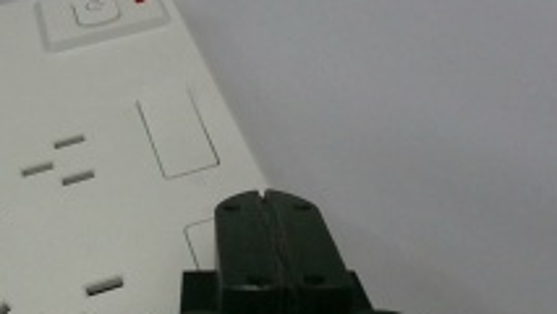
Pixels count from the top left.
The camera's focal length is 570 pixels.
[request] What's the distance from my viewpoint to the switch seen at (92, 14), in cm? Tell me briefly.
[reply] In this image, the depth of the switch seen at (92, 14) is roughly 17.1 cm.
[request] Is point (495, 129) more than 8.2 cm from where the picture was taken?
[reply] yes
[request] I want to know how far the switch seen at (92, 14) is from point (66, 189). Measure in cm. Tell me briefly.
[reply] The 3D distance between the switch seen at (92, 14) and point (66, 189) comes to 6.6 cm.
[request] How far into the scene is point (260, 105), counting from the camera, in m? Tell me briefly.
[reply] The depth of point (260, 105) is 0.184 m.
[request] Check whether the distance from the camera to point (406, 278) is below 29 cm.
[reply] yes
